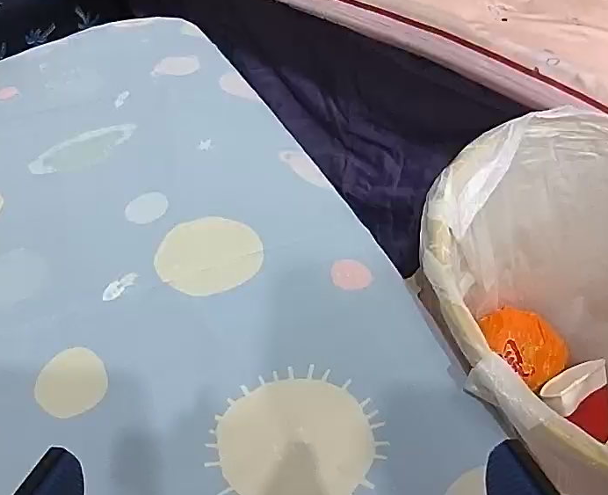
Is it the case that the spot at (x=215, y=432) lies farther from the camera than the spot at (x=85, y=3)? Yes or no?
=> no
Depth of the spot at (x=527, y=244) from the viewer? Report lengths in mm.
=> approximately 395 millimetres
Need the closer of the spot at (x=249, y=234) and the spot at (x=108, y=112) to the camera.
=> the spot at (x=249, y=234)
is the spot at (x=369, y=130) closer than 490 millimetres to the camera
Yes or no?
=> no
Say the depth of the spot at (x=216, y=83). Report lengths in mm.
=> approximately 380 millimetres
